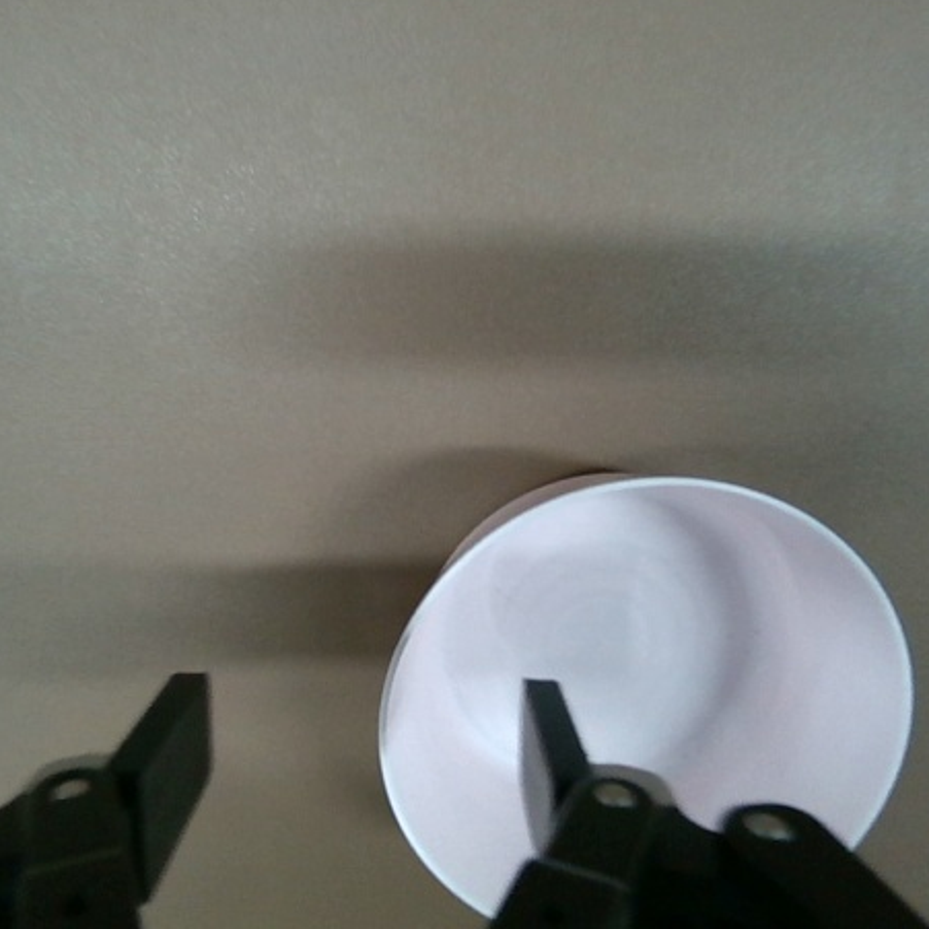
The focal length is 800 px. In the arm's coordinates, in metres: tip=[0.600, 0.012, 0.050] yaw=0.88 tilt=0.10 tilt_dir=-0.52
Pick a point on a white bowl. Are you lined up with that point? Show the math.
White bowl: pixel (721, 645)
Spot straight below the gripper: (372, 640)
Gap right in the picture ≈ 0.092 m
Gap up in the picture ≈ -0.002 m
Picture right, in the arm's axes = (cos(yaw), sin(yaw)) = (cos(0.88), sin(0.88)) = (0.637, 0.771)
Picture up, in the arm's axes = (-sin(yaw), cos(yaw)) = (-0.771, 0.637)
Move = gap right × picture right + gap up × picture up = 0.092 × (0.637, 0.771) + (-0.002) × (-0.771, 0.637) = (0.060, 0.070) m
New position = tip + move = (0.600, 0.012) + (0.060, 0.070) = (0.660, 0.082) m
Distance to move = √(0.060² + 0.070²) = 0.092 m
Lined up (within 0.02 m)? 0.092 ≥ 0.02, so no
